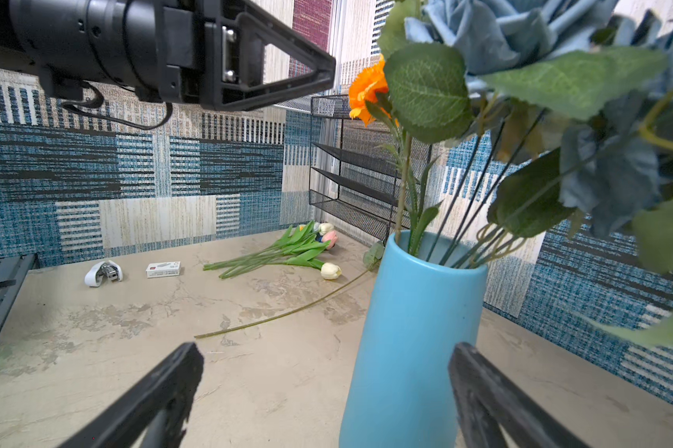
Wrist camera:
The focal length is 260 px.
- Own-frame vertical fingertip shift toward the orange marigold: up
- the orange marigold offset from gripper (L/R): right 40 millimetres
- left or right from the fingertips to the blue vase: right
